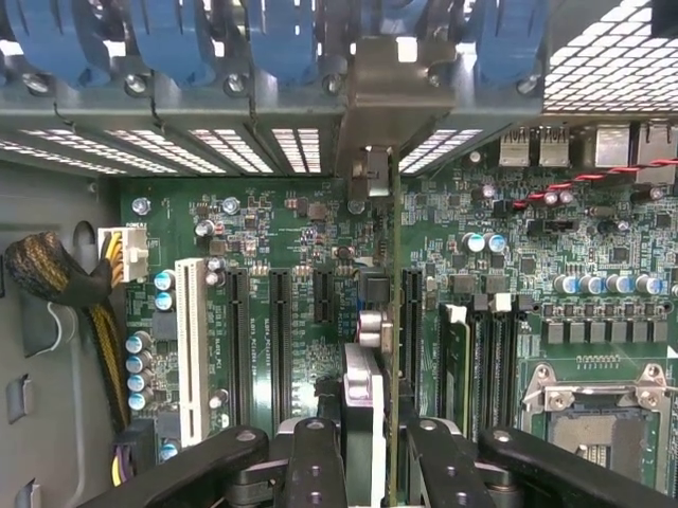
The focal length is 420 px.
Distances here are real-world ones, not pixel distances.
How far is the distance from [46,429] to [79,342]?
0.035 meters

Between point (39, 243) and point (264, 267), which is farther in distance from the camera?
point (264, 267)

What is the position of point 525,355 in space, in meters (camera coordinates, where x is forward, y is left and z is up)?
(0.205, -0.093, -0.047)

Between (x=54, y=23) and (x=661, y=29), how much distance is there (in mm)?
104

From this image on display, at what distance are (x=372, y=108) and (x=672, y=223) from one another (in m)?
0.198

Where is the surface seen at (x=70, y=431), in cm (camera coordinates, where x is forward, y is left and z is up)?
(16.8, 10.9, -7.0)

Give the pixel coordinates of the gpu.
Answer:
(394, 318)

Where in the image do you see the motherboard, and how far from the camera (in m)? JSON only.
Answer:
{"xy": [297, 255], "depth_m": 0.198}

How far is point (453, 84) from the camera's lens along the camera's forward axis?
8.7 cm

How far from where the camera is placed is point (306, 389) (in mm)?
202

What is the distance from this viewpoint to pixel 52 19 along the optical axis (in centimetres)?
7.1

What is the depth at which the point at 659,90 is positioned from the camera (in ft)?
0.446

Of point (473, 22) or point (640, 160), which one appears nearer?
point (473, 22)

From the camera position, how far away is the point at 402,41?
0.082m

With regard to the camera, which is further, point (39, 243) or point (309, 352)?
point (309, 352)

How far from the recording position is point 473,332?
0.655 feet

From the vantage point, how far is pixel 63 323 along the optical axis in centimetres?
15.3

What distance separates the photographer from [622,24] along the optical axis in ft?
0.303

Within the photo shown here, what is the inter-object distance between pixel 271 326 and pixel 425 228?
0.087 meters
